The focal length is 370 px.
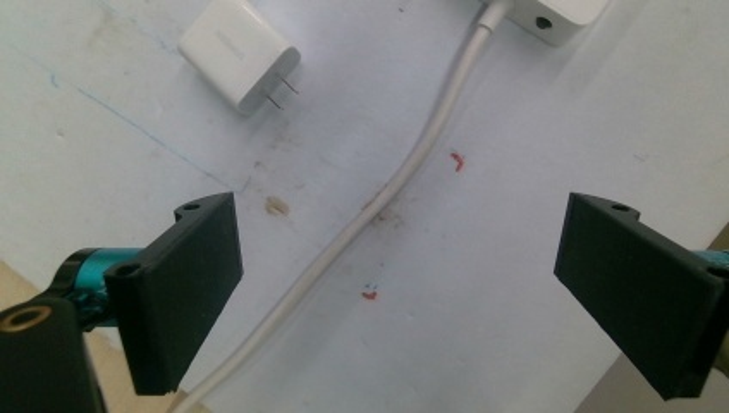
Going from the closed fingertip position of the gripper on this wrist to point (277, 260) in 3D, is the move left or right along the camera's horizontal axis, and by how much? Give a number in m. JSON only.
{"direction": "left", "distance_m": 0.063}

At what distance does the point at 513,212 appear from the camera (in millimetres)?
216

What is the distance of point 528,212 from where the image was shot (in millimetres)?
215

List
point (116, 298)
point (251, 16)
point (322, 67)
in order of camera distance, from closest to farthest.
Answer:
point (116, 298) → point (251, 16) → point (322, 67)

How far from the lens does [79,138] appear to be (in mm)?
237

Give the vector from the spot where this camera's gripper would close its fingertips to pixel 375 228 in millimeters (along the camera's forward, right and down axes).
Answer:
(111, -3, 7)

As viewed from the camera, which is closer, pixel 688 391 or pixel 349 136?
pixel 688 391

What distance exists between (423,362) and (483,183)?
0.11 m

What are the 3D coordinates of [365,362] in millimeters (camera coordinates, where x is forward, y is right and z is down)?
(229, 2, 96)

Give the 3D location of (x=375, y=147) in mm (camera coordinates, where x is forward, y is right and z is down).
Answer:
(220, 8, -35)

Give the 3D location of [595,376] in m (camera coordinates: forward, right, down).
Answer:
(0.217, 0.137, 0.100)

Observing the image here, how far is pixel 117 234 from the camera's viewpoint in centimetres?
23.9

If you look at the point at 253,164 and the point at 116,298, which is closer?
the point at 116,298

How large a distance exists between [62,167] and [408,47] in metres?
0.23

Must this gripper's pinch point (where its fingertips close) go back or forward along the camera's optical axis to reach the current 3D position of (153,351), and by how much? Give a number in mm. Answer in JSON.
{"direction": "back", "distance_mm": 47}

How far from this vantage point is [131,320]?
64mm

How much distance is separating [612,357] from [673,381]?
182mm

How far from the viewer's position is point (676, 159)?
0.21 metres

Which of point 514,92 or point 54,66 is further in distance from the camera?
point 54,66

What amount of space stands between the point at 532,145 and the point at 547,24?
6.3 cm

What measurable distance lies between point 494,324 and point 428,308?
0.130 ft

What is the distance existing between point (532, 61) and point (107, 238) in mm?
283

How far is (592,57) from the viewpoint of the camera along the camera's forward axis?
0.21 m

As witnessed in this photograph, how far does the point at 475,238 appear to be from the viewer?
219mm

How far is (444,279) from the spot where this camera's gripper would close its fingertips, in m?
0.12

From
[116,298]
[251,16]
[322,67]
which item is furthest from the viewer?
[322,67]

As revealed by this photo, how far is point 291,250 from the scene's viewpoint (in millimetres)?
229
